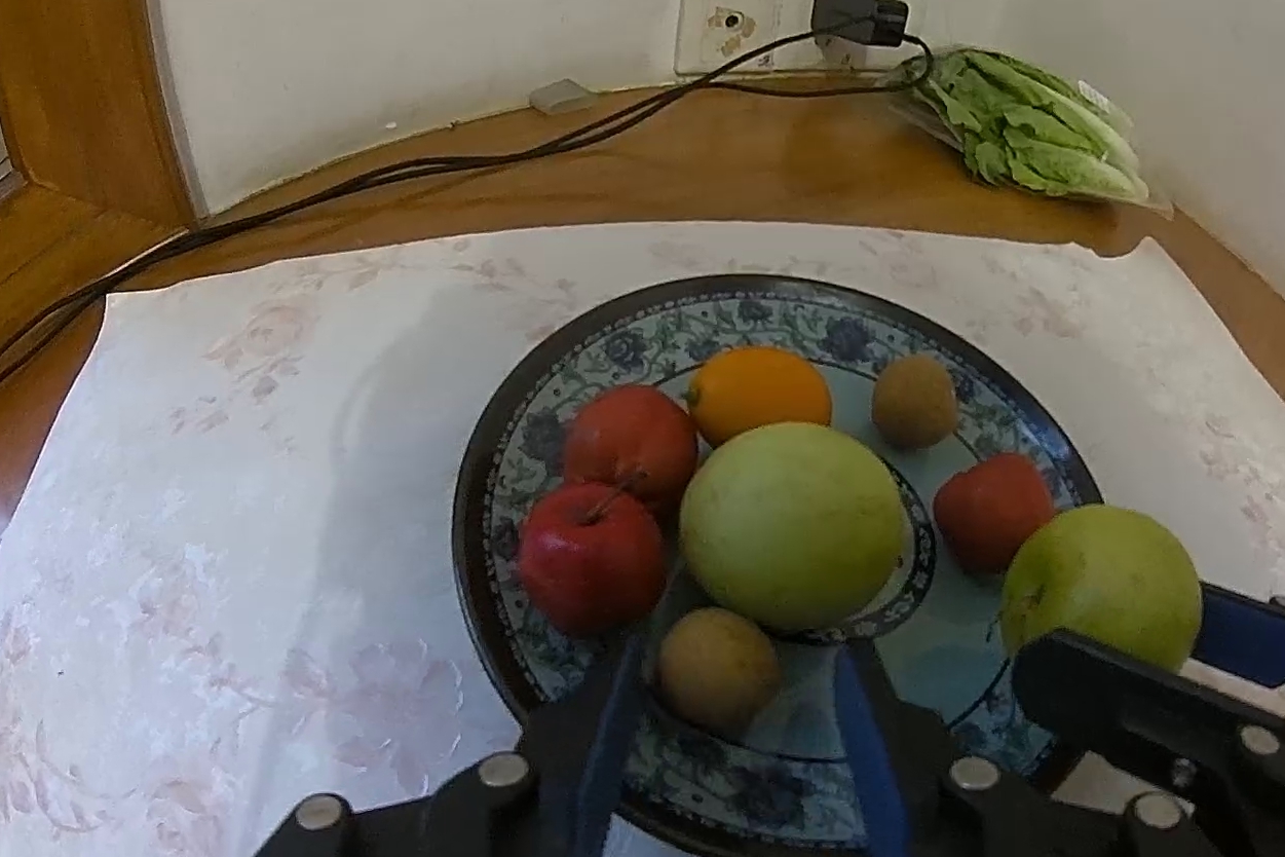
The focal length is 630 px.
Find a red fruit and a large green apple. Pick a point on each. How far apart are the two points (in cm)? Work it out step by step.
Red fruit: pixel (590, 547), depth ≈ 11.8 cm
Large green apple: pixel (789, 518), depth ≈ 12.0 cm
Difference in the image plane ≈ 3.8 cm
Depth difference = 12.0 − 11.8 = 0.2 cm
Total distance = √(difference in the image plane² + depth difference²) = √(3.8² + 0.2²) = 3.8 cm
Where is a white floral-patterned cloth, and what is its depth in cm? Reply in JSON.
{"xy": [224, 625], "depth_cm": 12.1}
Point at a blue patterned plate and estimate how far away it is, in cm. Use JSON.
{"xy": [766, 802], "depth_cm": 11.5}
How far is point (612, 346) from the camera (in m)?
0.18
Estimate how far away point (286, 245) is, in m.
0.23
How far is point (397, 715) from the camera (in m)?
0.12
